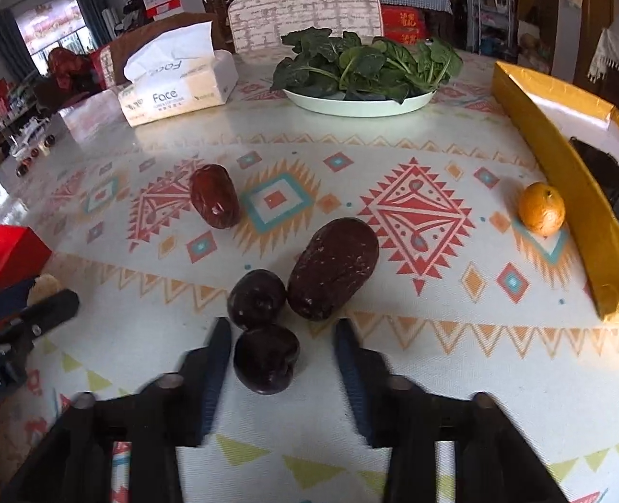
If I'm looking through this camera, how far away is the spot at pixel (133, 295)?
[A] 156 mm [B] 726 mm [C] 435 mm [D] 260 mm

[A] 156 mm

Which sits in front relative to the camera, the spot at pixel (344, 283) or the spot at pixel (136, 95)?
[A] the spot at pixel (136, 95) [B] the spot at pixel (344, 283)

[B] the spot at pixel (344, 283)

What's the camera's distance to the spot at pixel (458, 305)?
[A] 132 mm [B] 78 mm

[A] 132 mm

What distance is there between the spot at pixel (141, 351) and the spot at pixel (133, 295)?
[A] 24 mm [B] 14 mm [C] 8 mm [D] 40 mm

[D] 40 mm

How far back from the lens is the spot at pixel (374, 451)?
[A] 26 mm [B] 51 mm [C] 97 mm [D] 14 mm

[C] 97 mm

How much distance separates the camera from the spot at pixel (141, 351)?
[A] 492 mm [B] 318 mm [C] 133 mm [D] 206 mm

[C] 133 mm

